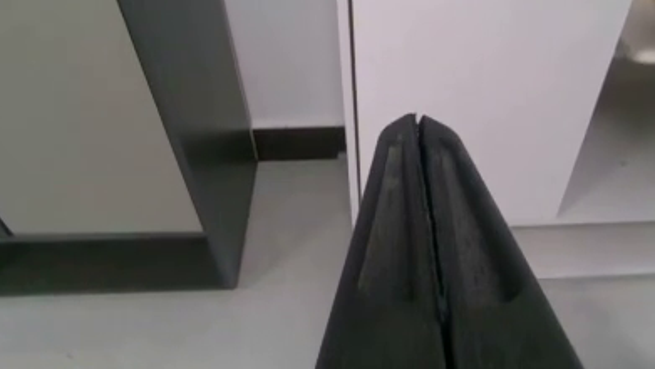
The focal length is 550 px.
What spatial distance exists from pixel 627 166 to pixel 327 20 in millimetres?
463

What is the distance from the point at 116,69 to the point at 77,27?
0.154 feet

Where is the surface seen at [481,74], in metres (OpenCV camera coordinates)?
(0.144, -0.103, 0.506)

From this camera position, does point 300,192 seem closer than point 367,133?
No

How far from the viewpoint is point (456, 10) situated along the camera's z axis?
17.90 inches

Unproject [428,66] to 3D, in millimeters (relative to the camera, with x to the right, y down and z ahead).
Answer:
(92, -108, 499)

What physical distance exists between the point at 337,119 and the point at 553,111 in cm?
43.0

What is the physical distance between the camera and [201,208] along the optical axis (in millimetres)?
666

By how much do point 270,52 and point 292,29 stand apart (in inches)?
2.13

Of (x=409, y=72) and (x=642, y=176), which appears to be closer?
(x=409, y=72)

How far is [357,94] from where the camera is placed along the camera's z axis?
0.522m

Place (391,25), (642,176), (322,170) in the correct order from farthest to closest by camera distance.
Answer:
1. (322,170)
2. (642,176)
3. (391,25)

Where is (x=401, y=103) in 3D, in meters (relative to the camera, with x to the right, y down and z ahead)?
(0.071, -0.079, 0.531)

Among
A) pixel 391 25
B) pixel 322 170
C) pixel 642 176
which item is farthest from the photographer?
pixel 322 170

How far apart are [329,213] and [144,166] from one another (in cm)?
35.2

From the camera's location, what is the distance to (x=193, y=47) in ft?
2.075

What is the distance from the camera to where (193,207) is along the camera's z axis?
0.660 metres

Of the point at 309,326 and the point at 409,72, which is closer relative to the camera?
the point at 409,72

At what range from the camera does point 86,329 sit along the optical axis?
803 millimetres

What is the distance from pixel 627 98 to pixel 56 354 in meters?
0.895

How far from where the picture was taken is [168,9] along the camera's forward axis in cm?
55.3

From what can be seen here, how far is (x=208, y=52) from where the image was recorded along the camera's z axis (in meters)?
0.686

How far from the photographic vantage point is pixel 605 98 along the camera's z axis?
815mm
